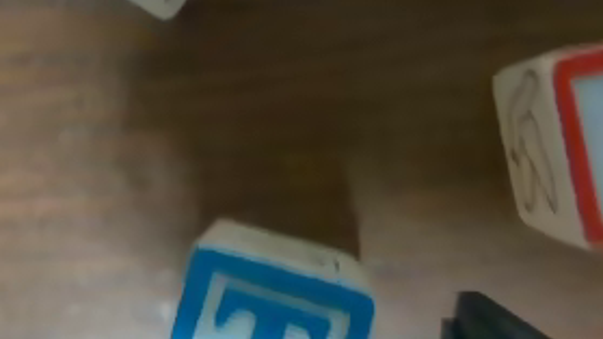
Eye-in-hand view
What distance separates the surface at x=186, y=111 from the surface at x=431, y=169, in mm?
About 50 mm.
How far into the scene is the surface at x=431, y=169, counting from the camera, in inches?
About 5.6 in.
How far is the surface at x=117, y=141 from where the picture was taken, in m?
About 0.142 m.
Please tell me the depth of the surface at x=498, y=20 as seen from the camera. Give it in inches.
About 5.6 in.
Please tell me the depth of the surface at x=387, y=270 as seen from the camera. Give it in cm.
About 14.4 cm.
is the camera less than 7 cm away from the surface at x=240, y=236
Nope.
